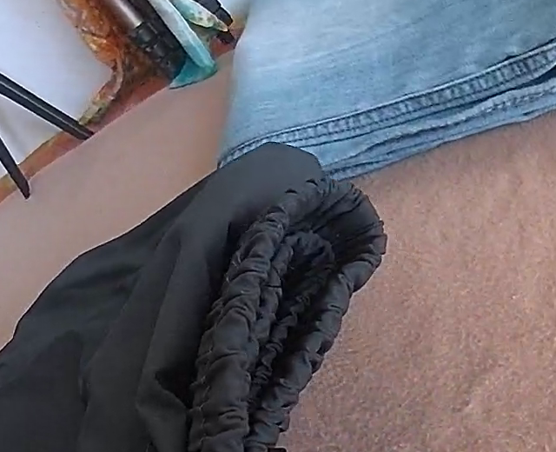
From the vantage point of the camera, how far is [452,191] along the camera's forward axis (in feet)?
0.755

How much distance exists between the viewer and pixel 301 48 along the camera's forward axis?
324 millimetres

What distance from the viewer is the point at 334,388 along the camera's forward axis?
0.197 m

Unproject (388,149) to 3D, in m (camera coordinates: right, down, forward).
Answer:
(0.053, -0.037, 0.250)

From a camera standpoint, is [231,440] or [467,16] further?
[467,16]

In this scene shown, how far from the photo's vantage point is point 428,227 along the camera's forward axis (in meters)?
0.224

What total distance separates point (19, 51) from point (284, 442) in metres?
0.550

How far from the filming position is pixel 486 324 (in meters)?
0.181

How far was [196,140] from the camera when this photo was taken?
386mm

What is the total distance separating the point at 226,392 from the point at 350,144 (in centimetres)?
17.9

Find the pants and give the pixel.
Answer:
[72, 395]

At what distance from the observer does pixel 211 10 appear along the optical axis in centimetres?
46.7

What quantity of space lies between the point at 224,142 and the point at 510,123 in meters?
0.153

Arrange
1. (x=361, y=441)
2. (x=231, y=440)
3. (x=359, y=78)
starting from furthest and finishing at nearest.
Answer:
(x=359, y=78), (x=361, y=441), (x=231, y=440)

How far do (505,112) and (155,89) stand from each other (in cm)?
37.5

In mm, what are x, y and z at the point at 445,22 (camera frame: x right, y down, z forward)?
(92, -112, 265)

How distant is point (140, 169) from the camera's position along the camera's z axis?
0.409m

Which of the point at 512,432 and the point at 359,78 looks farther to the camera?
the point at 359,78
